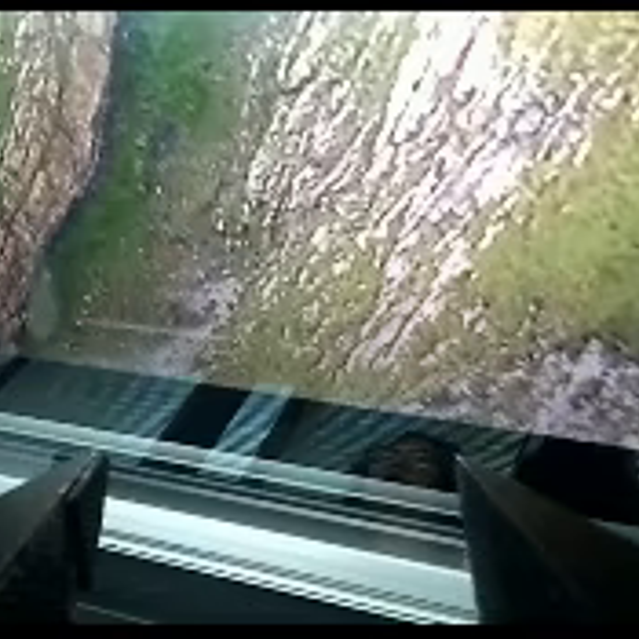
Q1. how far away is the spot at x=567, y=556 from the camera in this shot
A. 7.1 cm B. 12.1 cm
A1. B

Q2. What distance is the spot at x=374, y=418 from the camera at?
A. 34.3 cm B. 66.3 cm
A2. A

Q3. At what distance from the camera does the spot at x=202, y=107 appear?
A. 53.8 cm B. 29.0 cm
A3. B

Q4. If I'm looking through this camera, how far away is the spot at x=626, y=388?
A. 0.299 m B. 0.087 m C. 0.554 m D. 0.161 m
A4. A

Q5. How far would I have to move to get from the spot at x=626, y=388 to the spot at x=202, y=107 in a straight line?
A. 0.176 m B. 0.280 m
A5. A

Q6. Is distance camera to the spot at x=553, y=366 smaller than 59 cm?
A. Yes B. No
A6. A

